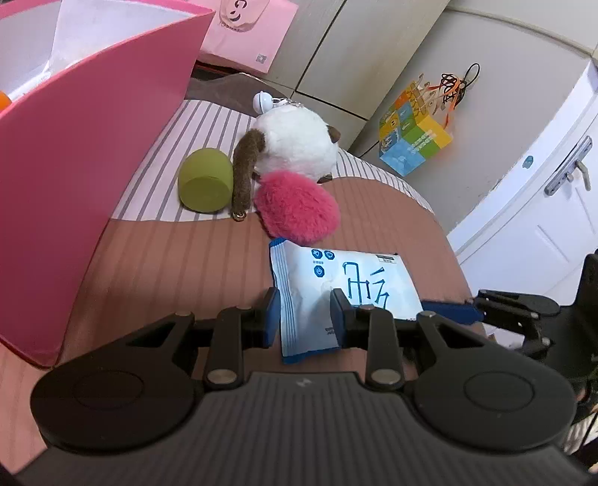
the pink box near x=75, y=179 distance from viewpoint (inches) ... 3
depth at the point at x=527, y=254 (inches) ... 28
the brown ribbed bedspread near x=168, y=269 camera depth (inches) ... 6
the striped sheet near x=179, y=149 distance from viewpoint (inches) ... 8
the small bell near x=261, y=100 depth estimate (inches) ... 8
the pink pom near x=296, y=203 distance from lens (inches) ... 7
